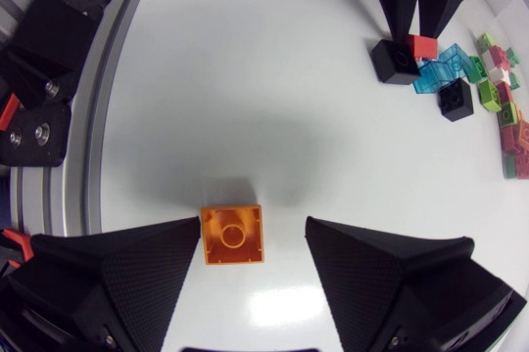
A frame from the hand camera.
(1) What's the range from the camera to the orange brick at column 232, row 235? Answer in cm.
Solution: 11.4 cm
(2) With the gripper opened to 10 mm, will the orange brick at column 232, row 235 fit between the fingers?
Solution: No
